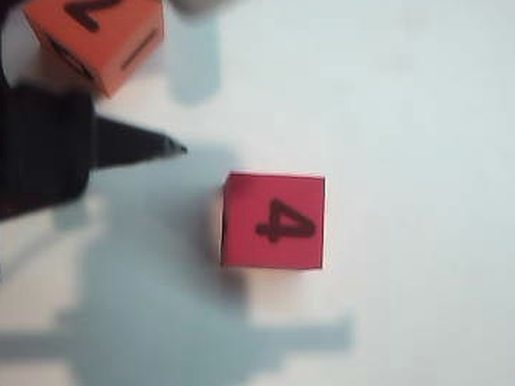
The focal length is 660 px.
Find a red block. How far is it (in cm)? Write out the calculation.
Location: (274, 212)
Edge pixels: (224, 219), (322, 223)
Apparent span = √((322 - 224)² + (223 - 219)²) = 98 px
Actual span ≈ 5.2 cm
Depth = focal length × actual span / apparent span = 660 × 5.2 / 98 = 35.0 cm
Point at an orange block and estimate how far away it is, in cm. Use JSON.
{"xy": [103, 31], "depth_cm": 33.8}
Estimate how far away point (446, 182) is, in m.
0.409
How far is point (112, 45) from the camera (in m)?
0.338
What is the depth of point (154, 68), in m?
0.391
